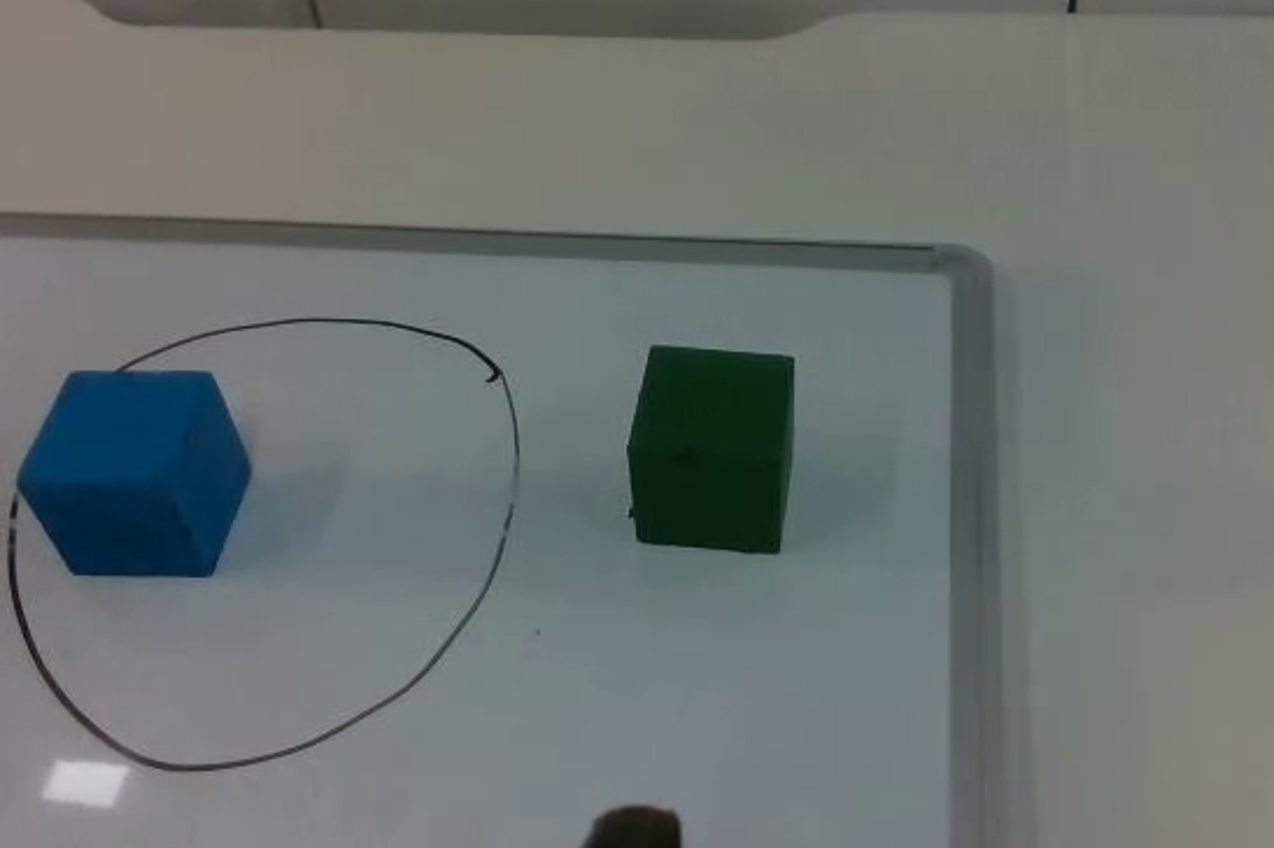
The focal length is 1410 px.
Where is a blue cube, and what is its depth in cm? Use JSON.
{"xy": [133, 471], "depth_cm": 45.0}
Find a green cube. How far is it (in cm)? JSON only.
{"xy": [711, 443], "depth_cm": 44.9}
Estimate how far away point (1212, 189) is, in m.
0.618
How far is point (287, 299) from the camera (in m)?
0.584
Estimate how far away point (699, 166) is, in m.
0.642
